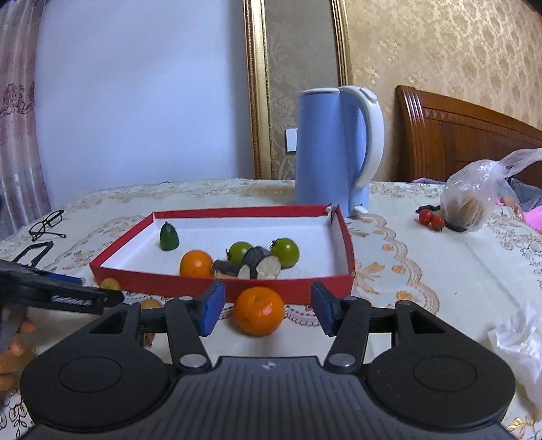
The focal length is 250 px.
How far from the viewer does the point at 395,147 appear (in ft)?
3.234

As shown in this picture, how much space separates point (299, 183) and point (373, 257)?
22.2 centimetres

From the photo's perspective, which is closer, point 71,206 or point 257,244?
point 257,244

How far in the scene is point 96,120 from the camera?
93.7 cm

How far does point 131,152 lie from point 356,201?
3.346 ft

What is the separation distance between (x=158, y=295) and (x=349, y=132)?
1.226 feet

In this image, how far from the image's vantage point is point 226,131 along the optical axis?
1.002 metres

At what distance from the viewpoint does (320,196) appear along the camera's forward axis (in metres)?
0.437

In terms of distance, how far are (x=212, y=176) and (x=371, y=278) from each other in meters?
0.920

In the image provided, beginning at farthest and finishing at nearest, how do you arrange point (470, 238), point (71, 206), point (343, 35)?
point (343, 35)
point (71, 206)
point (470, 238)

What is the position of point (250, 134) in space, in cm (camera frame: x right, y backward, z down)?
(-7.5, -100.8, -38.3)

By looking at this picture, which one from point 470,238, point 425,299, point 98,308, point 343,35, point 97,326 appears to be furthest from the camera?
point 343,35

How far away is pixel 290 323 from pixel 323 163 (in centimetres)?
28.7

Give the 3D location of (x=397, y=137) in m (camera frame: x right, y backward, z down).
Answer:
(0.575, -0.972, -0.393)

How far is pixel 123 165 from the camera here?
40.57 inches

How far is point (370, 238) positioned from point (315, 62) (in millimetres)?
811

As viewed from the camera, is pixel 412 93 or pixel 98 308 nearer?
pixel 98 308

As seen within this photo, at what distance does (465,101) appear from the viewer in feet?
2.938

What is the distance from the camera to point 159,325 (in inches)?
3.30

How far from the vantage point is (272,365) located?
0.055 meters

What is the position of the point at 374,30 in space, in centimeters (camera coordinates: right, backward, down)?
(46.7, -79.7, -86.2)

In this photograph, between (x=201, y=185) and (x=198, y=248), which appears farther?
(x=201, y=185)

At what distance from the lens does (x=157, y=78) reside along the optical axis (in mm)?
896
